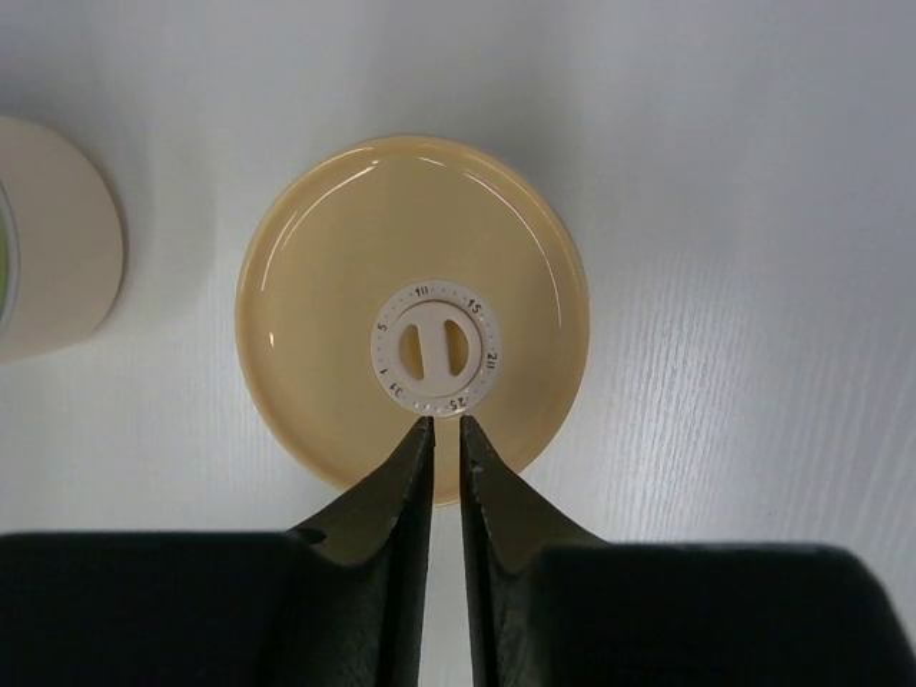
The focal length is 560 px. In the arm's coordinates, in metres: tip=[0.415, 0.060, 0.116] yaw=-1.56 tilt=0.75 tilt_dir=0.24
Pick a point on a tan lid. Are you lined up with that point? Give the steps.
Tan lid: pixel (398, 213)
Spot straight below the gripper: (464, 399)
Error right in the picture ≈ -0.020 m
Error up in the picture ≈ 0.057 m
Picture right, in the arm's axes = (cos(yaw), sin(yaw)) = (cos(-1.56), sin(-1.56)) = (0.011, -1.000)
Picture up, in the arm's axes = (-sin(yaw), cos(yaw)) = (1.000, 0.011)
Move = error right · picture right + error up · picture up = -0.020 · (0.011, -1.000) + 0.057 · (1.000, 0.011) = (0.057, 0.021) m
Target = tip + move = (0.415, 0.060) + (0.057, 0.021) = (0.472, 0.081) m
Length of the move = √(0.057² + 0.021²) = 0.061 m
Lined up (within 0.02 m)? 0.061 ≥ 0.02, so no
